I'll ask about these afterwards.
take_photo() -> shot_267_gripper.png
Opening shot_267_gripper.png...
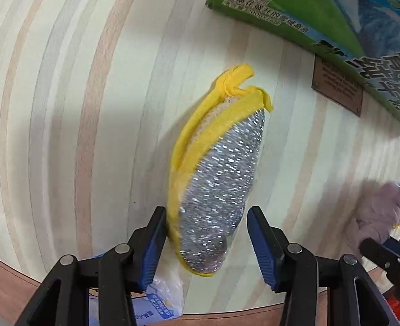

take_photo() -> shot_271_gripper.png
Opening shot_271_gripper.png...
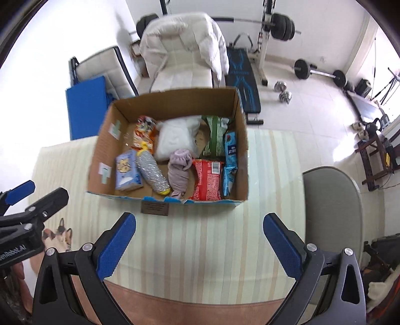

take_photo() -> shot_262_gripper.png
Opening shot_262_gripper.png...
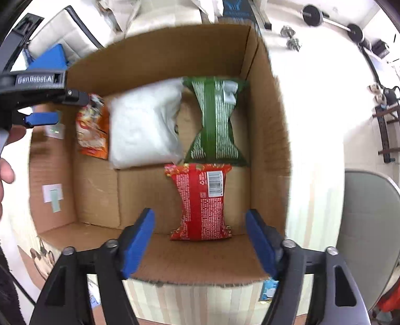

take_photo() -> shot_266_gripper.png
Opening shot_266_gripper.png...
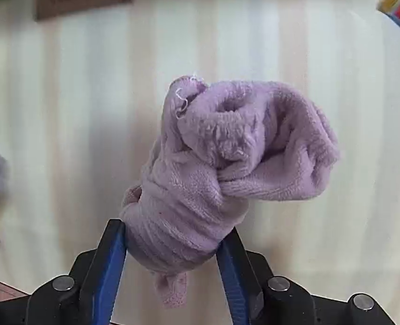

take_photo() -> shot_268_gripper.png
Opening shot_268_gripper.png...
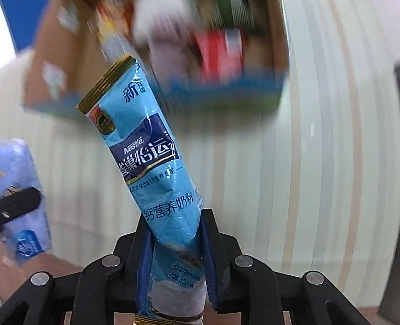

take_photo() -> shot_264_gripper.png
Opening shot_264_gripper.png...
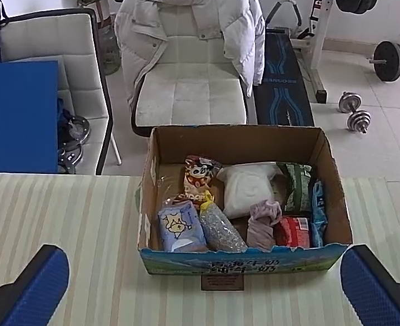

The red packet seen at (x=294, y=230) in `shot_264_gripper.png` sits 57.4 cm from the camera.
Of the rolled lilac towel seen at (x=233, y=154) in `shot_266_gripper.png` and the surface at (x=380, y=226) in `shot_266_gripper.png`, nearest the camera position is the rolled lilac towel seen at (x=233, y=154) in `shot_266_gripper.png`.
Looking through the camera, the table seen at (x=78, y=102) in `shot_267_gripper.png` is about 8.9 cm away.
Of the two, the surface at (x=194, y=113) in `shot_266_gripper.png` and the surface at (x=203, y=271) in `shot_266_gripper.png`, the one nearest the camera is the surface at (x=194, y=113) in `shot_266_gripper.png`.
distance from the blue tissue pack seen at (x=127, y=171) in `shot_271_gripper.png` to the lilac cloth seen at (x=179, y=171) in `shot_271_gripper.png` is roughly 13.7 cm
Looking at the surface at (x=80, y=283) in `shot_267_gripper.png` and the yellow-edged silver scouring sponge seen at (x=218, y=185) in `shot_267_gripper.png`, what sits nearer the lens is the surface at (x=80, y=283) in `shot_267_gripper.png`.
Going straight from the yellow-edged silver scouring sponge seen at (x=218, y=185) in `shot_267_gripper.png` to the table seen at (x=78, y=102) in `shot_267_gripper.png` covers 8.7 cm.
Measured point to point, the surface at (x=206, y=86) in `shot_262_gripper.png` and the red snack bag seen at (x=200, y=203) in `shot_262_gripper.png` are 13.2 cm apart.
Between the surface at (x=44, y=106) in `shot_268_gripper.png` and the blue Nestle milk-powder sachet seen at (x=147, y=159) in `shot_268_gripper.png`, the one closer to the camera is the blue Nestle milk-powder sachet seen at (x=147, y=159) in `shot_268_gripper.png`.
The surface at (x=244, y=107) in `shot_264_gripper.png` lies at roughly 125.8 cm from the camera.
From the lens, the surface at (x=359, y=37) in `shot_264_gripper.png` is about 221.0 cm away.
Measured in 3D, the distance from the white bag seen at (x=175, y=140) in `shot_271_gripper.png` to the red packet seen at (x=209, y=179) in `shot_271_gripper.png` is 11.5 cm.
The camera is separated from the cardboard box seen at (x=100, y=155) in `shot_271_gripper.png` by 32.1 cm.
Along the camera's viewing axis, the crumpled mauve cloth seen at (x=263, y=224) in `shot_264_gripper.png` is 56.5 cm out.
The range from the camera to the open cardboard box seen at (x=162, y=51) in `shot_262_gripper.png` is 15.9 cm.
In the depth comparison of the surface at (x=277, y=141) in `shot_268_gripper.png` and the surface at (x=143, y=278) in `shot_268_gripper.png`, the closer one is the surface at (x=143, y=278) in `shot_268_gripper.png`.
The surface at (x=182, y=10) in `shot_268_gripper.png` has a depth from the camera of 25.7 cm.
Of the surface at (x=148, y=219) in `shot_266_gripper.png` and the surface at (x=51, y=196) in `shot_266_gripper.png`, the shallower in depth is the surface at (x=148, y=219) in `shot_266_gripper.png`.
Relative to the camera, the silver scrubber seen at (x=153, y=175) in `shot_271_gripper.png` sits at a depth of 33.4 cm.
